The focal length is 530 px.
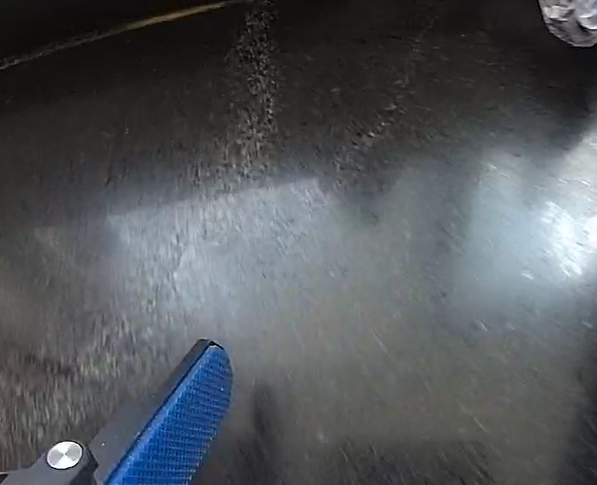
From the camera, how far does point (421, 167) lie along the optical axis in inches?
6.27

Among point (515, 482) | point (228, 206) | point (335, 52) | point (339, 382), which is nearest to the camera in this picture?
point (515, 482)

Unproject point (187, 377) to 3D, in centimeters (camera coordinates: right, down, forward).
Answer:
(-2.4, 2.8, 10.9)

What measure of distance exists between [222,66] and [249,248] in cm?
7.7

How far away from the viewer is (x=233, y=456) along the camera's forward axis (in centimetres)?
13.3

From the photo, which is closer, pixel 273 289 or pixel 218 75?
pixel 273 289

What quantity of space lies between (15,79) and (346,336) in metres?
0.191

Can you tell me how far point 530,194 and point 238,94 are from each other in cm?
10.6

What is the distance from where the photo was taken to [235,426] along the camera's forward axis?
0.136m

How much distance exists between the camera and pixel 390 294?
0.472 feet

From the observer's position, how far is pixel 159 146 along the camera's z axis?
0.593 feet

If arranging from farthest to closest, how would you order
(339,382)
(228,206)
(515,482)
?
(228,206) → (339,382) → (515,482)

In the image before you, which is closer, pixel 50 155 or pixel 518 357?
pixel 518 357

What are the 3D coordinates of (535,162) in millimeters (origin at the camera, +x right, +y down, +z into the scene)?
(74, -25, 153)

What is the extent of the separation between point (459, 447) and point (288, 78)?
0.436 feet

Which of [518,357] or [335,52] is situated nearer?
[518,357]

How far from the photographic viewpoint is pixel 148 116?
7.40 inches

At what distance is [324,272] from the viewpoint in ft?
0.493

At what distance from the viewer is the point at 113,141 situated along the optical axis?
186mm

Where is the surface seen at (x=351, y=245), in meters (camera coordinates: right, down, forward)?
(0.015, 0.001, 0.152)

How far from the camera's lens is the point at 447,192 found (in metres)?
0.154

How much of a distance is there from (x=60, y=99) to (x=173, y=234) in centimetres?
9.1

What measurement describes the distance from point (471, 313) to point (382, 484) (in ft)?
0.171
